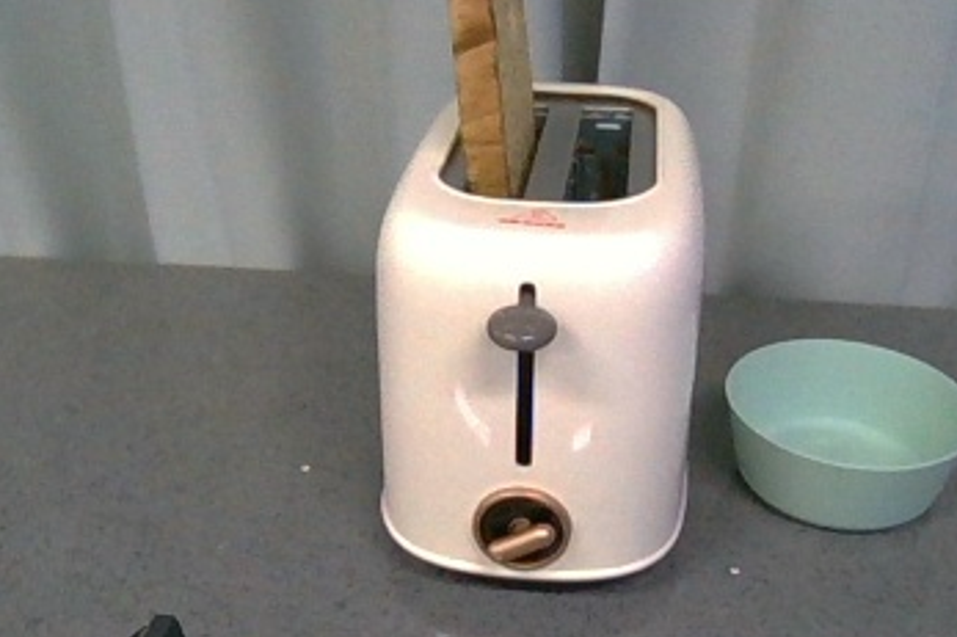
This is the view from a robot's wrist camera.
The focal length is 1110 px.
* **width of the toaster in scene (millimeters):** 121
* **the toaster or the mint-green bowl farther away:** mint-green bowl
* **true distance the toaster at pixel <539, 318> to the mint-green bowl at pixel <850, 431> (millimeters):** 264
